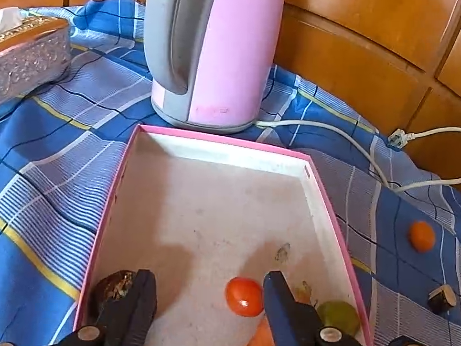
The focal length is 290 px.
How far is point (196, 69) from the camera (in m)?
0.281
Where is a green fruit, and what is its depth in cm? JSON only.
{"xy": [339, 317], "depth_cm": 17.6}
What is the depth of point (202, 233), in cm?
23.9
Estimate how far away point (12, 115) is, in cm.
30.3
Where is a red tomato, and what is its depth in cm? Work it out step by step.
Location: (242, 296)
Edges: (244, 277), (244, 317)
Apparent span = 317 - 277 = 40 px
Real span ≈ 2.7 cm
Distance from the camera = focal length · real span / apparent span = 290 · 2.7 / 40 = 19.6 cm
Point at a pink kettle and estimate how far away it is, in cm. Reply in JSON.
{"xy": [215, 25], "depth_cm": 24.8}
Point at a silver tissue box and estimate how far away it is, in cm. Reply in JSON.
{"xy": [7, 65], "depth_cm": 27.1}
